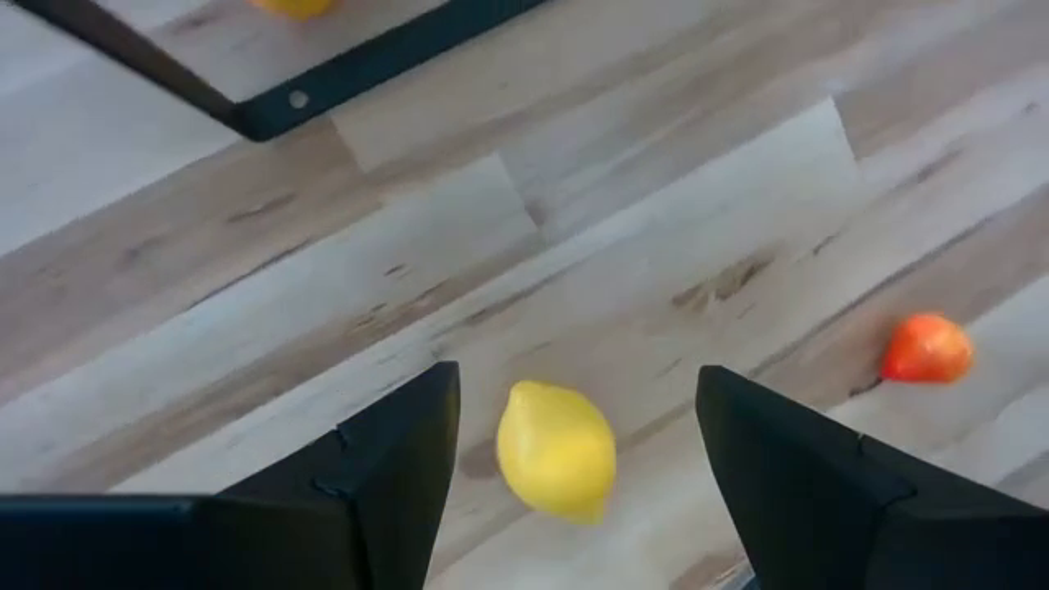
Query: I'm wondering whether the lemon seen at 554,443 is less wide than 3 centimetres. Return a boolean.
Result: false
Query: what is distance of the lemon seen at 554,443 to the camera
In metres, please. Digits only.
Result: 0.188
